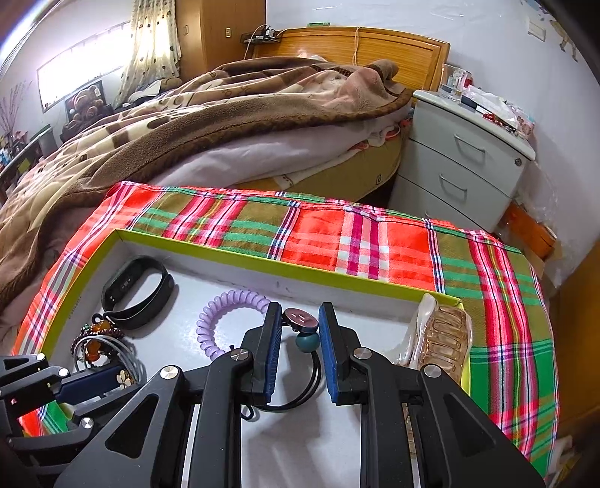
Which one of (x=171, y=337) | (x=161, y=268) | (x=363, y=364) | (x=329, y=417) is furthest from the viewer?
(x=161, y=268)

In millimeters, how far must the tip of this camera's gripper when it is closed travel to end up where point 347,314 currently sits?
35

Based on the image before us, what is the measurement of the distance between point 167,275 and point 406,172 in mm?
746

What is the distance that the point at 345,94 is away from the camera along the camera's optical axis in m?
0.56

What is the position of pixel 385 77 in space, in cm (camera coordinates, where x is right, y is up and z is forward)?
(28.1, 56.3, 55.1)

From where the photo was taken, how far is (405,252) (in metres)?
0.18

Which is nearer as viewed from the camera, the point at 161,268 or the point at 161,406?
the point at 161,406

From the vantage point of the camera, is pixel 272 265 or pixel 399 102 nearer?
pixel 272 265

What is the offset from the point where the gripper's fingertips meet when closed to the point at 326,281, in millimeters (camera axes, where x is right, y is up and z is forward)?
(16, 19, 5)

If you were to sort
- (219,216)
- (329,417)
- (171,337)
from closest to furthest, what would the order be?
1. (329,417)
2. (171,337)
3. (219,216)

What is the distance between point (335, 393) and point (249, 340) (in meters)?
0.04

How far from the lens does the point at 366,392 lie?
6.4 cm

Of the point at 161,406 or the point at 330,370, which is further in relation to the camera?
the point at 330,370

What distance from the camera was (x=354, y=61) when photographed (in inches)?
33.76

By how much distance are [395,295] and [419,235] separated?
90 millimetres

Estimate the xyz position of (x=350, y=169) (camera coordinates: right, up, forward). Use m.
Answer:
(0.137, 0.219, 0.573)

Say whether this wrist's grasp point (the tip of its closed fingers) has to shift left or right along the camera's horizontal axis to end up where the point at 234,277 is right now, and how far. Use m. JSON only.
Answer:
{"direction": "left", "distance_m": 0.044}

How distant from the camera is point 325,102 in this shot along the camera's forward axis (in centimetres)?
50.7

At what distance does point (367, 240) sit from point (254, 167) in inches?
11.68

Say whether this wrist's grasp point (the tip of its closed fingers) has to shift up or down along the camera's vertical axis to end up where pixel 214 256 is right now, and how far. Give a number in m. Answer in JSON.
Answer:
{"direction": "up", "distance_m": 0.033}

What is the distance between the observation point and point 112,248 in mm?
155

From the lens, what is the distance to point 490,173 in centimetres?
45.1

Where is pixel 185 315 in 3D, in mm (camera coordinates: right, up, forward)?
(-78, -44, 142)

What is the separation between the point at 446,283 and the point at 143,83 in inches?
101.89

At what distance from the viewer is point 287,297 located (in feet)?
0.49

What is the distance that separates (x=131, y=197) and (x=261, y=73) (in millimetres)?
1004

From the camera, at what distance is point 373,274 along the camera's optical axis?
6.47 inches
